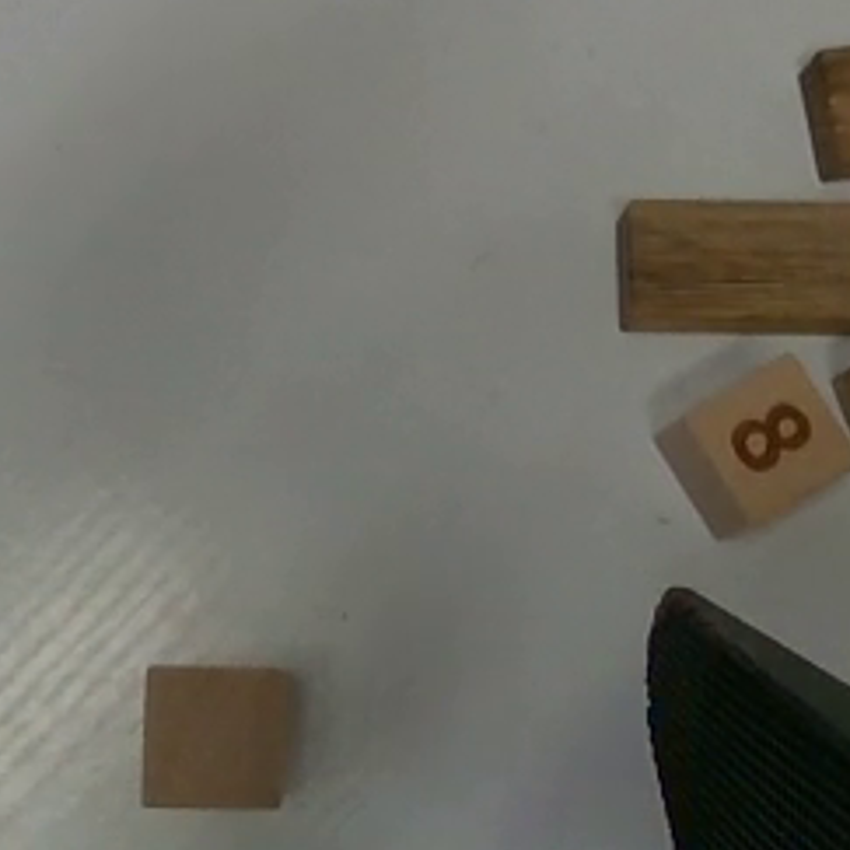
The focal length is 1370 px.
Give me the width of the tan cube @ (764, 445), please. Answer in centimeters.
About 3.5 cm.
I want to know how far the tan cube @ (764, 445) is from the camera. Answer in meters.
About 0.305 m.
